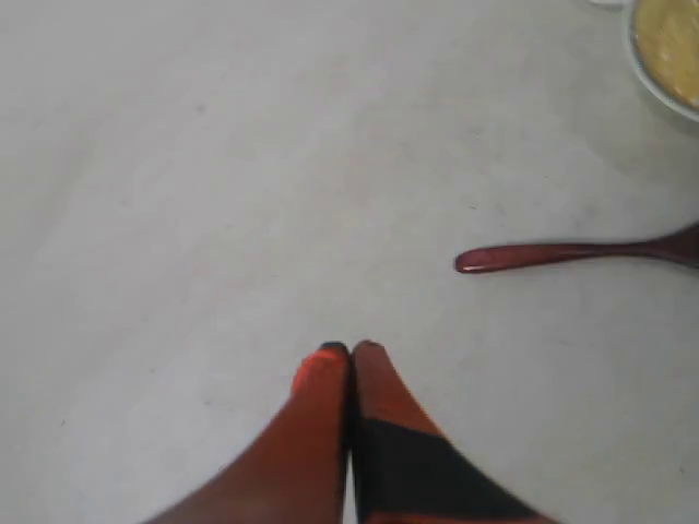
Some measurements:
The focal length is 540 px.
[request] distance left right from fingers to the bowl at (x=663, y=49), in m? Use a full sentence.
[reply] Compared with the fingertips, the bowl at (x=663, y=49) sits off to the side by 0.171 m to the right.
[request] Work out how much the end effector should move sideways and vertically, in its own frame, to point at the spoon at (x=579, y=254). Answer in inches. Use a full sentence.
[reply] In the gripper's own frame, pointing the fingers straight at the spoon at (x=579, y=254) calls for a shift of 5.2 in to the right and 1.9 in down.
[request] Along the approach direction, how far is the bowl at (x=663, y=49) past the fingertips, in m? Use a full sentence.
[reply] The axial distance from the jaws to the bowl at (x=663, y=49) is 0.213 m.
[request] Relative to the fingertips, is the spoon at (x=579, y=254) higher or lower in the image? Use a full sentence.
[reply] The spoon at (x=579, y=254) is higher in the image.
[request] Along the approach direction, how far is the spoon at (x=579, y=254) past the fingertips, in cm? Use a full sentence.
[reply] The axial distance from the jaws to the spoon at (x=579, y=254) is 19.0 cm.
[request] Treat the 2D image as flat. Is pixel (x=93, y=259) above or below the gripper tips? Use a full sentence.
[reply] Pixel (x=93, y=259) appears above the gripper tips in the 2D image.
